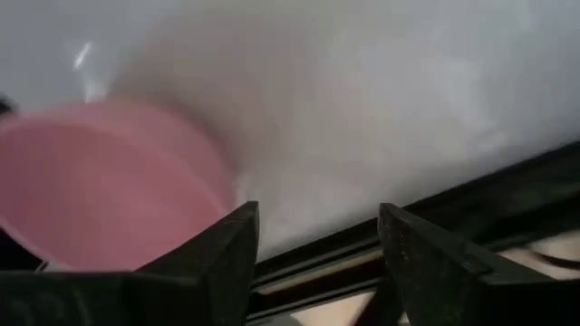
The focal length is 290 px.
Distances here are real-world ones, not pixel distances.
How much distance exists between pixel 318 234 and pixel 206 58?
180mm

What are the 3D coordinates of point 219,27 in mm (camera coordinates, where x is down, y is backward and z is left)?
(-82, -175, 44)

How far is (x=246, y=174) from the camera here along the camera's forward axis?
24.1 centimetres

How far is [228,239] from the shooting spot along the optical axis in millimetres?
75

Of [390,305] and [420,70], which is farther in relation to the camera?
[390,305]

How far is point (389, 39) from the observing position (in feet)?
0.56

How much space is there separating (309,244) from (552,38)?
231 millimetres

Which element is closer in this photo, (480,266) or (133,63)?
(480,266)

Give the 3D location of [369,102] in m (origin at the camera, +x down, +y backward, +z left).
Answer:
(-0.041, -0.195, -0.051)

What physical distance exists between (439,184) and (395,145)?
0.05 metres

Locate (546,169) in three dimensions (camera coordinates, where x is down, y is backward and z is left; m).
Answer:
(0.004, -0.207, -0.181)

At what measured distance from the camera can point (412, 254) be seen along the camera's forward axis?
8.0 cm

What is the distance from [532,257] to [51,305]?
1.102 feet

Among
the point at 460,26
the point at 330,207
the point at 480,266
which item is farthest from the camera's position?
the point at 330,207

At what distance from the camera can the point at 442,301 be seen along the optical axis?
6.8cm

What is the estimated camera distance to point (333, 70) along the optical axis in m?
0.18

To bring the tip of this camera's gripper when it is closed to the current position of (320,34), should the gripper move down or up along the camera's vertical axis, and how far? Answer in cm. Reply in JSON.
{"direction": "up", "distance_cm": 9.5}

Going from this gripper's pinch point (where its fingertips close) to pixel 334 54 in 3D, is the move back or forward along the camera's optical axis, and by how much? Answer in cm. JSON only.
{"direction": "forward", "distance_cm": 7.0}

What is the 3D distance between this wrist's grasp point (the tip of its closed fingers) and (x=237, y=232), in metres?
0.04

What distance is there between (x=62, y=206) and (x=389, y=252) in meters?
0.21

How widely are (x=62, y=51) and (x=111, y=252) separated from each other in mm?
143

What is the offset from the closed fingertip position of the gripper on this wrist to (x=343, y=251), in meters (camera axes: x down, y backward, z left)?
(0.061, -0.158, -0.035)

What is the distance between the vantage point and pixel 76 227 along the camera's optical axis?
20.2 cm

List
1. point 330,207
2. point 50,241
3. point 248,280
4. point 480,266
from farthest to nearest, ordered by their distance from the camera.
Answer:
point 330,207, point 50,241, point 248,280, point 480,266

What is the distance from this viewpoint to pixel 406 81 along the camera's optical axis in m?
0.18

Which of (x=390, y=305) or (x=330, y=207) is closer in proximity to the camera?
(x=390, y=305)

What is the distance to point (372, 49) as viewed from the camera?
6.90 inches
